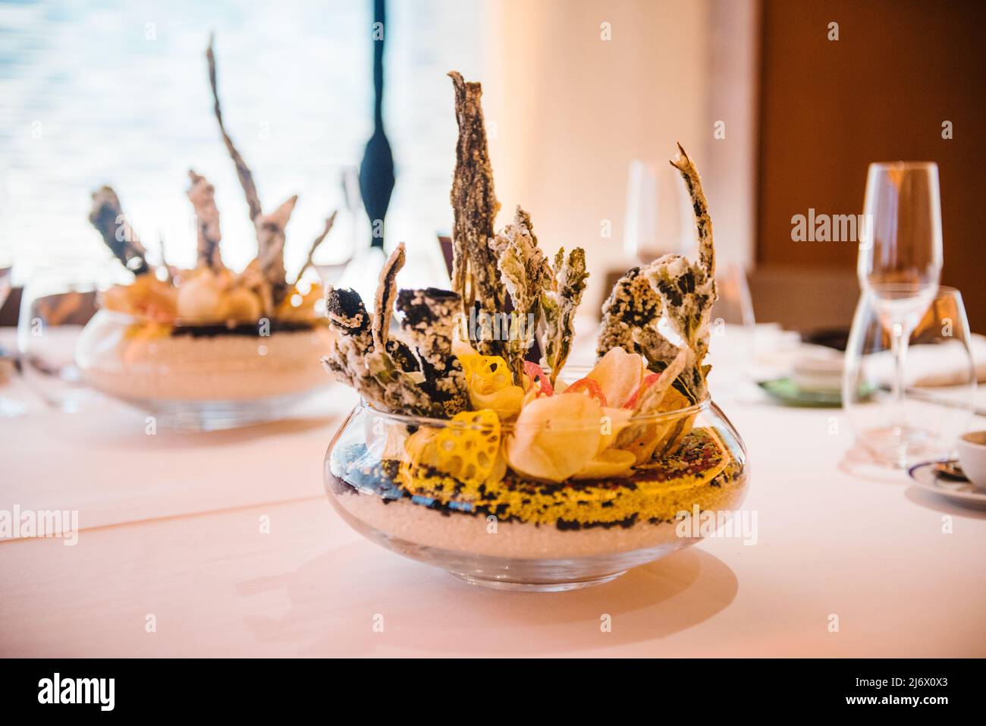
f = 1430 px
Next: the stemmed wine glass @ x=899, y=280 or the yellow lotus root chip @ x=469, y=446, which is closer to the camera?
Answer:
the yellow lotus root chip
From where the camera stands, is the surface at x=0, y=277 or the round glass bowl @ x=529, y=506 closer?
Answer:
the round glass bowl @ x=529, y=506
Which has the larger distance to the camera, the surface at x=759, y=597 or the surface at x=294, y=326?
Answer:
the surface at x=294, y=326
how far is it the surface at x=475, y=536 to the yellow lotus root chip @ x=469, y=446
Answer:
roughly 0.050 metres
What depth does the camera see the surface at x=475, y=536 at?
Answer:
roughly 0.789 metres
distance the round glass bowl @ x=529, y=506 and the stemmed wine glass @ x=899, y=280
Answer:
roughly 0.541 metres
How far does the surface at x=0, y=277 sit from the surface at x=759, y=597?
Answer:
roughly 0.835 metres
